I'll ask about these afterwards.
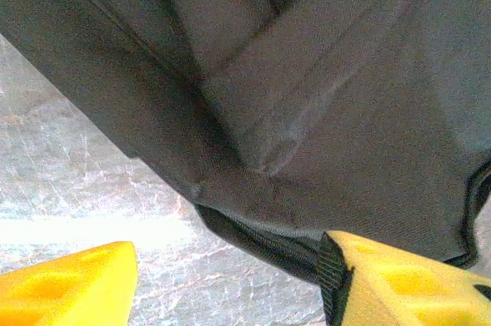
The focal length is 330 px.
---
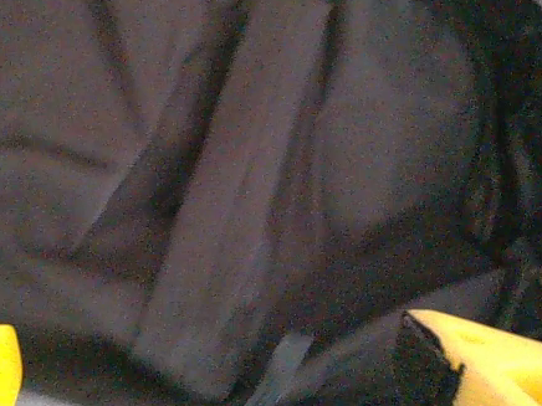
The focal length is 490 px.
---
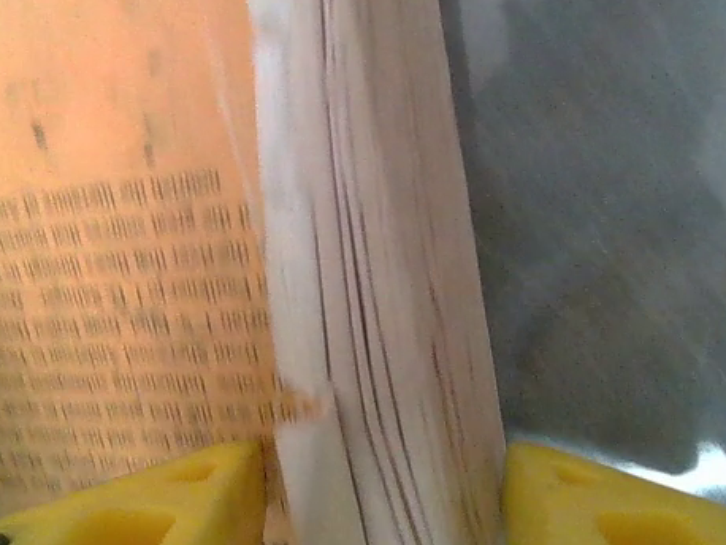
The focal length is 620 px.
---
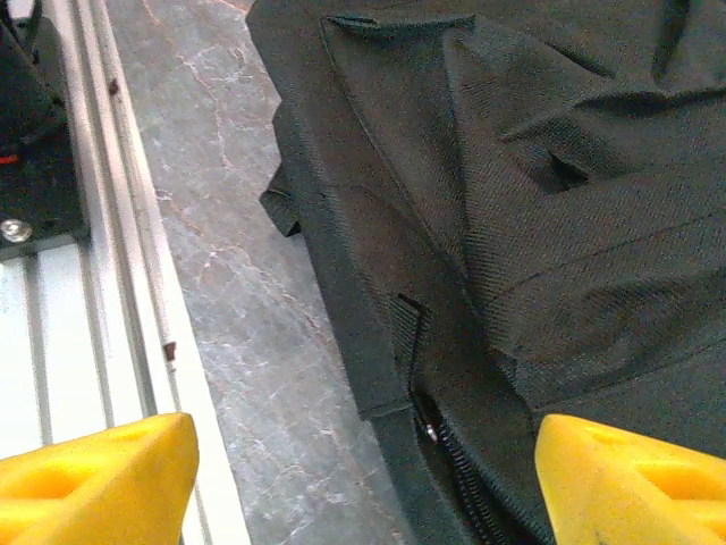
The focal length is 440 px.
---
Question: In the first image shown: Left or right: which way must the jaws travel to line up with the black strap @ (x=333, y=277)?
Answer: right

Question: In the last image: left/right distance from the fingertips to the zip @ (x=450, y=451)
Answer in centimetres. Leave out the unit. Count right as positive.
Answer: 2.6

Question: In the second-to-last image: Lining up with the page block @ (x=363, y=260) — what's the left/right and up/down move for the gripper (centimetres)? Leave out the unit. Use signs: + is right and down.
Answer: -0.3, -3.9

